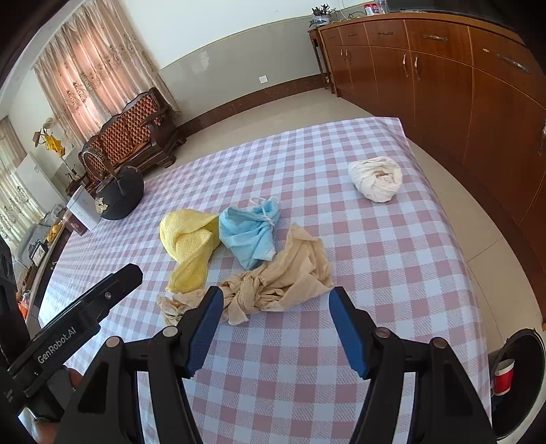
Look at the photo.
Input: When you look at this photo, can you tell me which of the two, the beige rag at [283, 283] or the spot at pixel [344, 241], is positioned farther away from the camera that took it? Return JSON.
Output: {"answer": "spot at pixel [344, 241]"}
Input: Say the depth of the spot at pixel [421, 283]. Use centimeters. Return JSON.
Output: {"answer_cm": 13.2}
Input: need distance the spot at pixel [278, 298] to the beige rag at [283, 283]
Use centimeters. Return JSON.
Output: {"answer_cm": 1.2}
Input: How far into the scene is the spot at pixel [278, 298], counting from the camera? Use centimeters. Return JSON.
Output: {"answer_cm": 14.7}
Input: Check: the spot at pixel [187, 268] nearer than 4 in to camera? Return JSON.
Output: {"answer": false}
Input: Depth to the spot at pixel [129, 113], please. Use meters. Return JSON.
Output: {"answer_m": 1.725}
